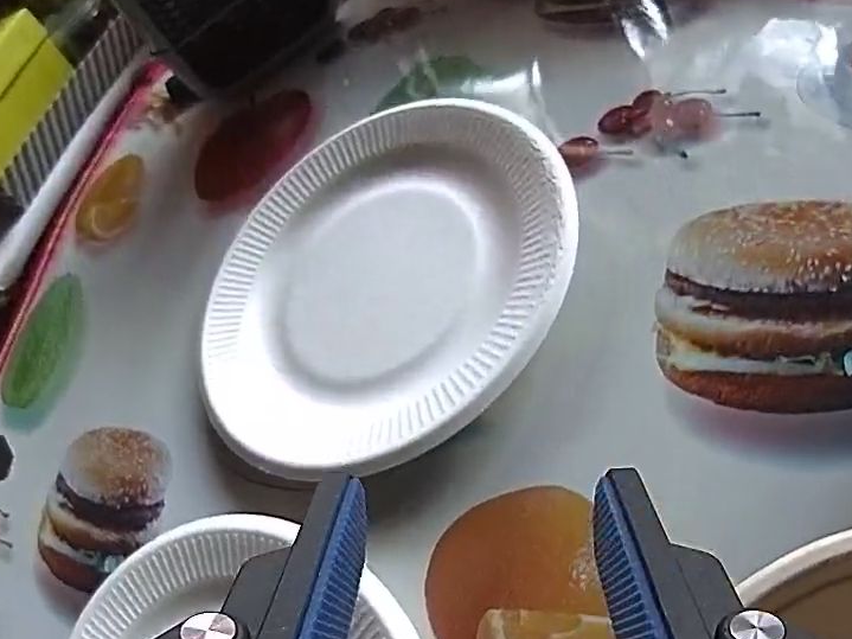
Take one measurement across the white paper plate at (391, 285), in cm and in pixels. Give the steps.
Physical size ≈ 17.4 cm
Edges: (231, 446), (543, 134)
Apparent size = √((543 − 231)² + (446 − 134)²) = 441 px
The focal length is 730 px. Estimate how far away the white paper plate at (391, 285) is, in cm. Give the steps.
Depth = focal length × physical size / apparent size = 730 × 17.4 / 441 = 28.8 cm
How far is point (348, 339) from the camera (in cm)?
29.1
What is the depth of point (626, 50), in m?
0.326
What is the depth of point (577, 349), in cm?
25.3
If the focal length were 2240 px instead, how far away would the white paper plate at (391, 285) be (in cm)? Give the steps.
Depth = focal length × physical size / apparent size = 2240 × 17.4 / 441 = 88.4 cm
